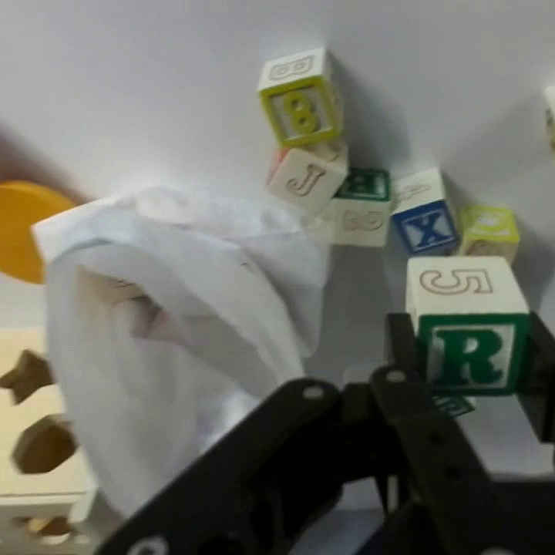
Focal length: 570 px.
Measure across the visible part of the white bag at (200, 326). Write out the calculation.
Actual span ≈ 14.2 cm
Edges: (55, 378), (325, 282)
Span in pixels = sqrt((325 - 55)^2 + (378 - 282)^2) = 287 px
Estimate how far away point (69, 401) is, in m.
0.23
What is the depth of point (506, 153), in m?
0.30
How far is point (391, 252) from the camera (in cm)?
34.4
